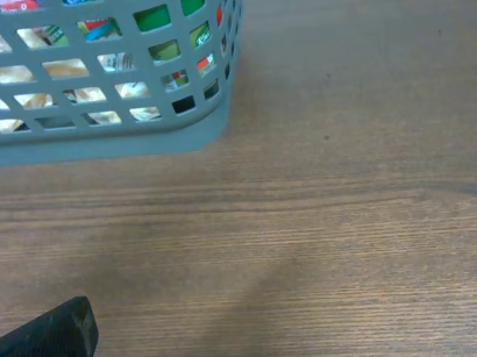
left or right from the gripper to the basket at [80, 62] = Left
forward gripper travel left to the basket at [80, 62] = 0.185 metres
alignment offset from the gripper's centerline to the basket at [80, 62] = Left by 0.141 metres, up by 0.038 metres
